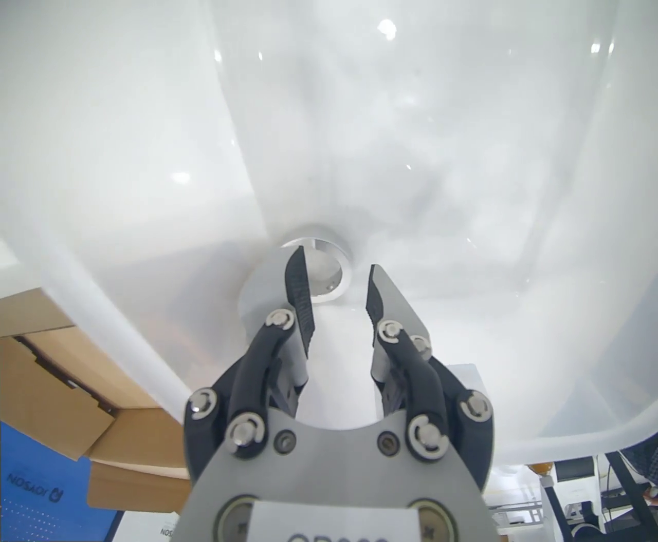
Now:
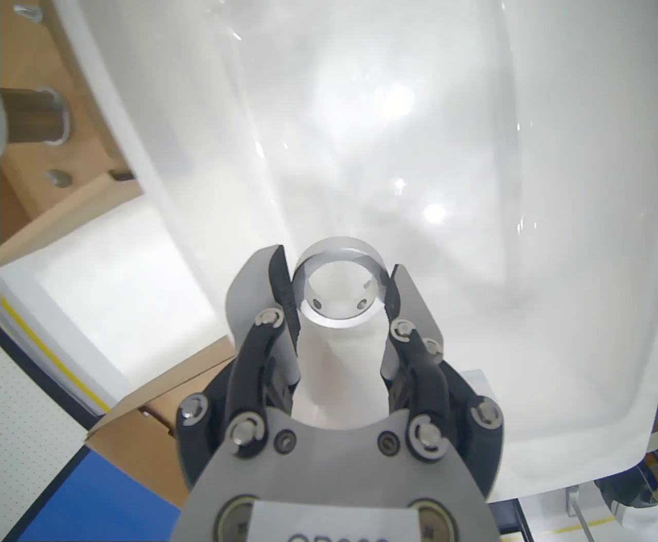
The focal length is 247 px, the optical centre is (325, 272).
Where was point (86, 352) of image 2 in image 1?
out of view
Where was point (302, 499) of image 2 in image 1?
on the gripper
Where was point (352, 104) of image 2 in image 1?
out of view
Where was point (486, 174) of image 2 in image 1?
[511, 117]
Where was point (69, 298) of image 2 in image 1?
out of view
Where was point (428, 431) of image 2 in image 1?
on the gripper
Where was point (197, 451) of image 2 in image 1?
on the gripper
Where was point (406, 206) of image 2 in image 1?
[393, 132]
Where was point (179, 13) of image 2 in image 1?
out of view
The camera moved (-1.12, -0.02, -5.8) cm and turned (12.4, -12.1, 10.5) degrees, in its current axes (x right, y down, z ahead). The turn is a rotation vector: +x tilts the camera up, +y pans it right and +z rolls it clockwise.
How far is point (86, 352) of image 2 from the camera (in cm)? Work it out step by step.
Same point in image 1: out of view, so can't triangulate
Depth ~ 104.0 cm
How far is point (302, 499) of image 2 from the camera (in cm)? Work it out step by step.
Same point in image 1: it moves with the camera, so can't triangulate
Depth ~ 5.1 cm
